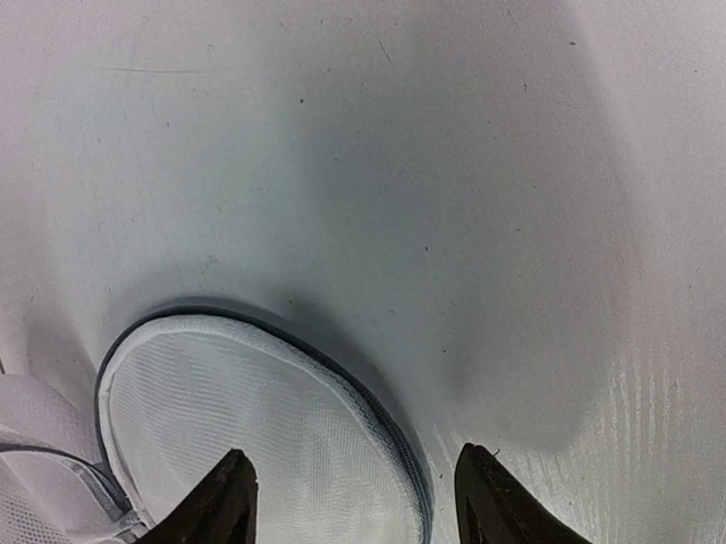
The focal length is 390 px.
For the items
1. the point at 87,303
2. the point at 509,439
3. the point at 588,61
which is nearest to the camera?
the point at 588,61

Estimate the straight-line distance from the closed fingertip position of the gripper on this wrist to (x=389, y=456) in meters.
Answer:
0.018

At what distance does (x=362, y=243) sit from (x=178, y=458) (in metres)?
0.117

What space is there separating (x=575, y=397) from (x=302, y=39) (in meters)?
0.126

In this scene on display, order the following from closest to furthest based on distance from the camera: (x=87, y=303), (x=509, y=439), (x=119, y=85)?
(x=509, y=439), (x=119, y=85), (x=87, y=303)

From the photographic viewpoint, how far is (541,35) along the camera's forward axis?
0.247 feet

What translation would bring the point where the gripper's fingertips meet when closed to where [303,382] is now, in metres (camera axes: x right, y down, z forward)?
(-0.016, -0.018, 0.018)

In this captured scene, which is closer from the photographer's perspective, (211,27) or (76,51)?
(211,27)

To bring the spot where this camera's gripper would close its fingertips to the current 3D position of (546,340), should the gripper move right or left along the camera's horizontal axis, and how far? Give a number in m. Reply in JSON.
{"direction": "right", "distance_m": 0.049}

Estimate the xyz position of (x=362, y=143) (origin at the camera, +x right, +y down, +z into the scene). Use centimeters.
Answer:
(0.2, -3.4, 9.8)

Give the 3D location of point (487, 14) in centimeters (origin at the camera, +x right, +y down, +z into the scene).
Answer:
(3.3, -6.5, 7.9)

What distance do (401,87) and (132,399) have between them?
15.5cm

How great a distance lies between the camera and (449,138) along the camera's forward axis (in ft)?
0.295

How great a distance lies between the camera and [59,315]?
17.7 cm

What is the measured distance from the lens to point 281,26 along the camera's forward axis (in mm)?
98

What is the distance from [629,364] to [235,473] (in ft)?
0.343

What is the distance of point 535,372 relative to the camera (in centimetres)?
9.4

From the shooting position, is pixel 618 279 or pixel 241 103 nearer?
pixel 618 279

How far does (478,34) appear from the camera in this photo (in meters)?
0.081

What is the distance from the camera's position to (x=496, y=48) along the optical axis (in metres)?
0.080

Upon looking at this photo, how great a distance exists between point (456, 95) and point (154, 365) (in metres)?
0.136

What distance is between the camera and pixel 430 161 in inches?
3.65

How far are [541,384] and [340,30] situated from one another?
11.1 centimetres

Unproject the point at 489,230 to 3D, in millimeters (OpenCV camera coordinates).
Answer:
(33, -10, 91)

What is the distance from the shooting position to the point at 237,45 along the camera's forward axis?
10.4 cm

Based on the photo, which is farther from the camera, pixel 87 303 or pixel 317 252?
pixel 87 303

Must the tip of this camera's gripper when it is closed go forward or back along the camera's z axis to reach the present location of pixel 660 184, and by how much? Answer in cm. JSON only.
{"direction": "back", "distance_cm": 2.1}
